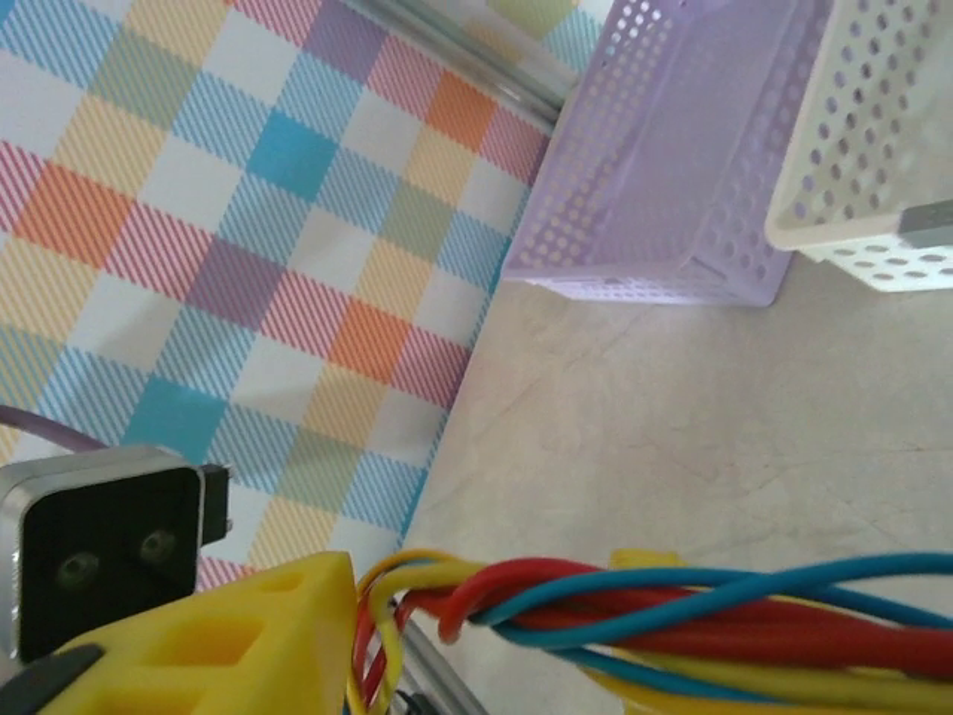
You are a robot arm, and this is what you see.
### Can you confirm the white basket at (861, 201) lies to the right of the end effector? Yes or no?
yes

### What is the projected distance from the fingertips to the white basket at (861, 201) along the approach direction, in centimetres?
approx. 24.2 cm

